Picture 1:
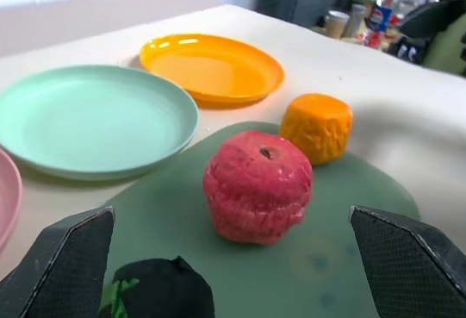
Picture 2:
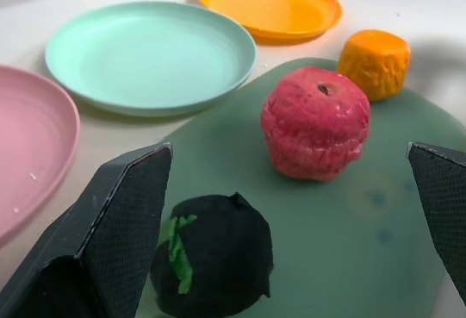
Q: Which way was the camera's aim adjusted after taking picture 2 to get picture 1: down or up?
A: Up
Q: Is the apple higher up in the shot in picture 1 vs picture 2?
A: No
